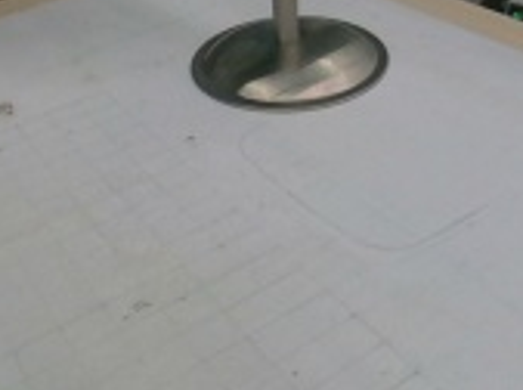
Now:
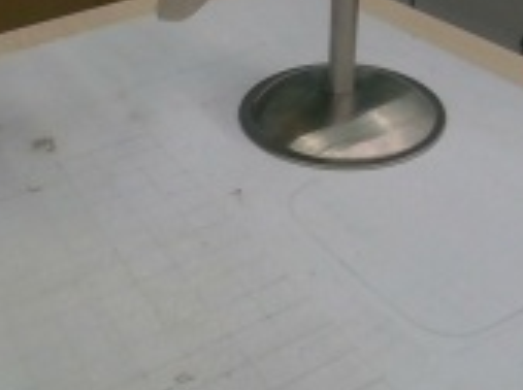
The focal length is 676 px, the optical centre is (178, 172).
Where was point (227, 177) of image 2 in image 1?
[180, 127]
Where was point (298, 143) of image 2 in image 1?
[247, 91]
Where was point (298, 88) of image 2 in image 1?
[249, 41]
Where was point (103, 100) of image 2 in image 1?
[59, 66]
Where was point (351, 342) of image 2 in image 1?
[298, 261]
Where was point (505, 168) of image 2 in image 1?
[444, 99]
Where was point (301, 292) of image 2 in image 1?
[251, 222]
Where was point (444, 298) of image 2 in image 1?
[385, 217]
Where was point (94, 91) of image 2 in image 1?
[50, 58]
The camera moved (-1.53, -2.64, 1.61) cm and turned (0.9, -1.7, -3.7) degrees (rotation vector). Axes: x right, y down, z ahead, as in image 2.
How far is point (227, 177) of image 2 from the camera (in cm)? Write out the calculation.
Same point in image 1: (180, 127)
Lens distortion: small
With the camera's turn undone = (180, 127) rotated by (-0.9, 1.7, 3.7) degrees = (203, 138)
Shift in y = 138 − 177 = -39 px
Pixels from centre = 138 − 172 = -34 px
Depth = (focal length × move down − pixels from centre × move ahead) ÷ shift = (676 × (-2.64) − (-34) × 1.61) ÷ (-39) = (-1784.64 − (-54.74)) ÷ (-39) = -1729.9 ÷ (-39) = 44.4 cm
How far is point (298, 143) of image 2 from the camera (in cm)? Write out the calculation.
Same point in image 1: (247, 91)
Lens distortion: small
With the camera's turn undone = (247, 91) rotated by (-0.9, 1.7, 3.7) degrees = (272, 107)
Shift in y = 107 − 143 = -36 px
Pixels from centre = 107 − 172 = -65 px
Depth = (focal length × move down − pixels from centre × move ahead) ÷ shift = (676 × (-2.64) − (-65) × 1.61) ÷ (-36) = (-1784.64 − (-104.65)) ÷ (-36) = -1679.99 ÷ (-36) = 46.7 cm
